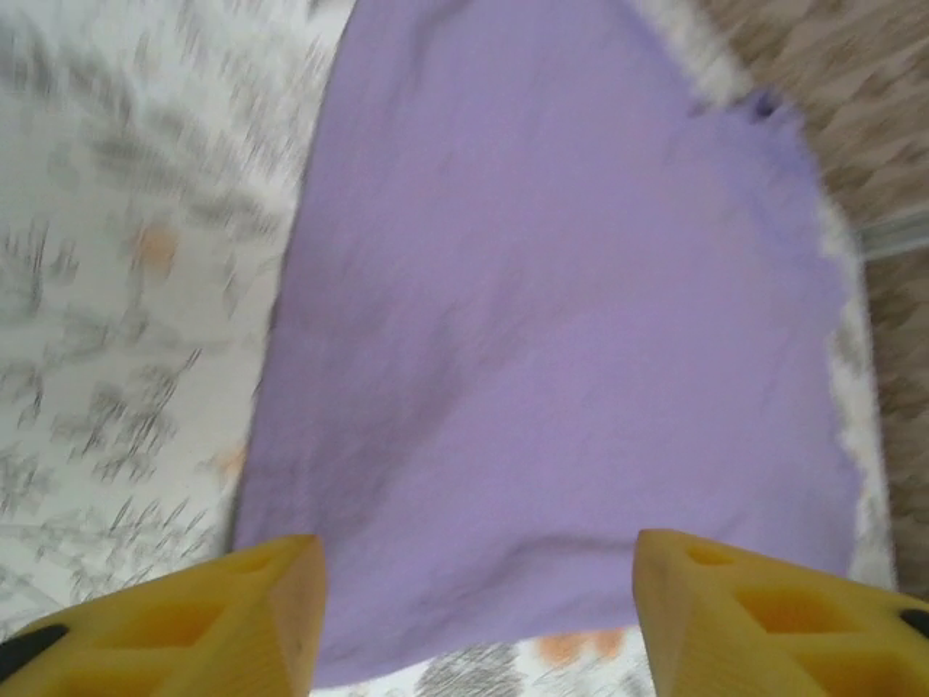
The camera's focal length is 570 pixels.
The remaining forward travel before the fingers are even with the cloth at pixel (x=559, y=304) is 241 mm.
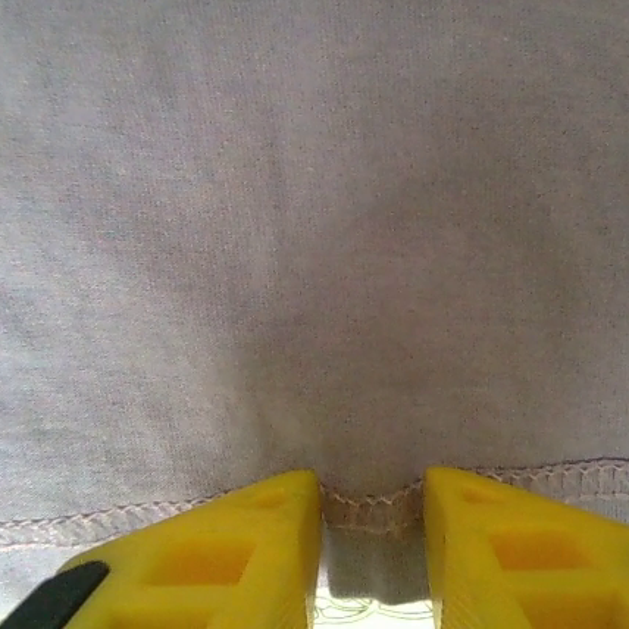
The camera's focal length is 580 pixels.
The remaining forward travel before the fingers are even with the stitched hem at pixel (x=585, y=481) is 6 mm.
